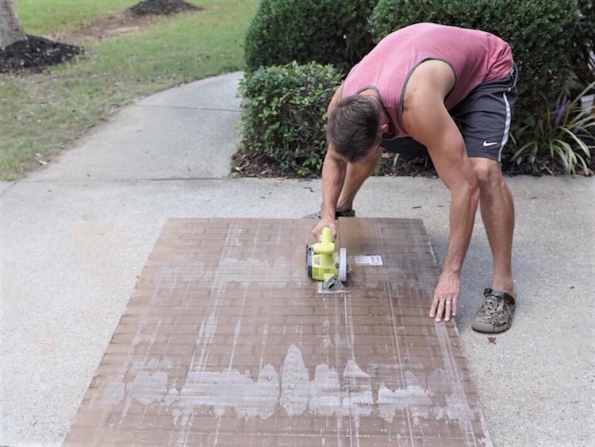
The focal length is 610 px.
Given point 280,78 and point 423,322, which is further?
point 280,78

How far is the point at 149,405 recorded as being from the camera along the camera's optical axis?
1.95m

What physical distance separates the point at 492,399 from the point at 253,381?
0.91 metres

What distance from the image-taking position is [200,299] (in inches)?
99.0

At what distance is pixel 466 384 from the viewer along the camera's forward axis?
2049mm

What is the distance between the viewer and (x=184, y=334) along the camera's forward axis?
2.30 m

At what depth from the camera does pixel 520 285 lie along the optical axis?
299 cm

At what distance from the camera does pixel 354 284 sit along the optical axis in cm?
262

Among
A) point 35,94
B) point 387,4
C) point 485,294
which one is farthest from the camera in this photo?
point 35,94

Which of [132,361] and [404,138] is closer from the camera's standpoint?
[132,361]

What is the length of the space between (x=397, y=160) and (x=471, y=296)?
1.79 metres

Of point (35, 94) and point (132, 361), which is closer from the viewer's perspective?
point (132, 361)

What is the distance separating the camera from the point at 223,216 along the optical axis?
3719 mm

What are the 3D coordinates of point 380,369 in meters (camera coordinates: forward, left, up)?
(2.11, -0.29, -0.51)

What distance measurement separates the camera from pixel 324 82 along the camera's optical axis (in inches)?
172

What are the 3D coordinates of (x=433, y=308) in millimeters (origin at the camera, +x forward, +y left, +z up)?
(2447, -547, -341)

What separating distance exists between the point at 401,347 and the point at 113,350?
1047 mm

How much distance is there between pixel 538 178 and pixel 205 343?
2.91 meters

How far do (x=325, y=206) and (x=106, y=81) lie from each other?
479 cm

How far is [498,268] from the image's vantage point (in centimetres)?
276

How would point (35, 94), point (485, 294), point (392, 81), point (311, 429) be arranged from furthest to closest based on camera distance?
point (35, 94) > point (485, 294) > point (392, 81) > point (311, 429)

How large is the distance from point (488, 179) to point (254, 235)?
1151mm

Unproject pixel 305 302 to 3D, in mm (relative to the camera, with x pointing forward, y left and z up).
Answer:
(2480, -31, -323)
